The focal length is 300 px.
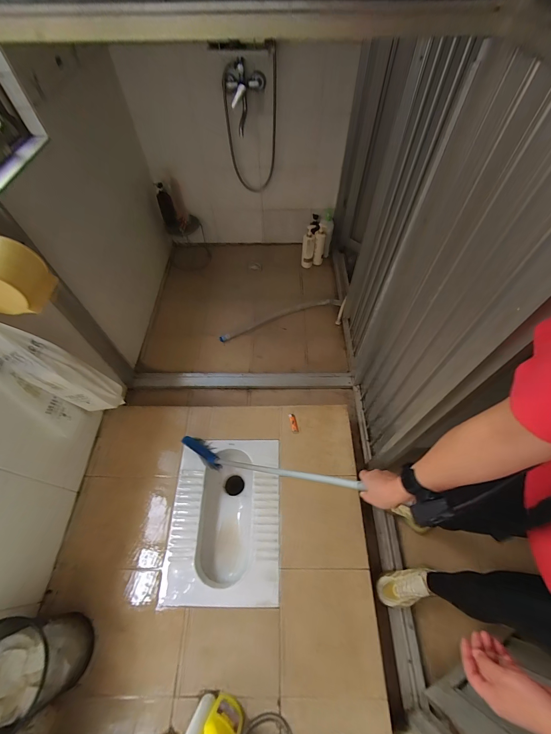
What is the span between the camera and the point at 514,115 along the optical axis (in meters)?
0.514

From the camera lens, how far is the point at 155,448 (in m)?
1.153

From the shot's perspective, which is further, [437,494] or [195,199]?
[195,199]

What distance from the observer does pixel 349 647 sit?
2.832 ft

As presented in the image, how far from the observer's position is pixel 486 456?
0.392 m

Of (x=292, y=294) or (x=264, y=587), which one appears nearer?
(x=264, y=587)

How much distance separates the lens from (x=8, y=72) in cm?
83.4

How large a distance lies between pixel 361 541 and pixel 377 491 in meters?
0.550

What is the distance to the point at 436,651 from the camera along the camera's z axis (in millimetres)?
907

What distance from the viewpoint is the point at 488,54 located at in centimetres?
53.7

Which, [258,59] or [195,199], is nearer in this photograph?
[258,59]

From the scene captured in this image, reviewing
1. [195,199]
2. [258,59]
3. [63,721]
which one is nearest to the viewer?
[63,721]

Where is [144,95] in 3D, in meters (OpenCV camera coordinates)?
(-0.570, -1.184, 1.290)

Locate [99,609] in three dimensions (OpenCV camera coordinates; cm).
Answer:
(-53.5, 73.7, 89.9)

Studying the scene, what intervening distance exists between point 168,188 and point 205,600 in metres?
1.886

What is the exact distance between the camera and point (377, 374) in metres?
1.143

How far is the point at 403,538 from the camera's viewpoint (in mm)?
1078

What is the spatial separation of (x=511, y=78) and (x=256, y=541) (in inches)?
49.94

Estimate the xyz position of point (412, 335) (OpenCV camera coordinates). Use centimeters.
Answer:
(42.1, -9.7, 91.0)

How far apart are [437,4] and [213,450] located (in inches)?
49.17

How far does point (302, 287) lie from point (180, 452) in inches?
47.29

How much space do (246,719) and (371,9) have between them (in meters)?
1.533

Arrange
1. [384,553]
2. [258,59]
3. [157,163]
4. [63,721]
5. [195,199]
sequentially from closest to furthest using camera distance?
[63,721], [384,553], [258,59], [157,163], [195,199]
